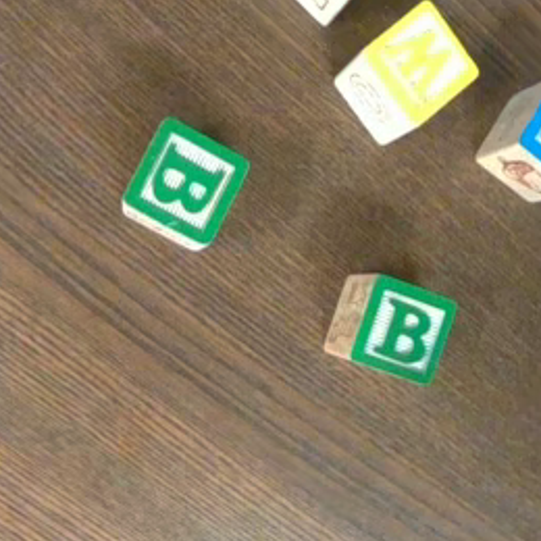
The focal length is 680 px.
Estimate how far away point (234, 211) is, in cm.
24.0
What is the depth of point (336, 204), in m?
0.246
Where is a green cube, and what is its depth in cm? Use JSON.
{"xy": [184, 186], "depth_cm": 20.6}
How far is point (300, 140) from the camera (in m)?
0.242
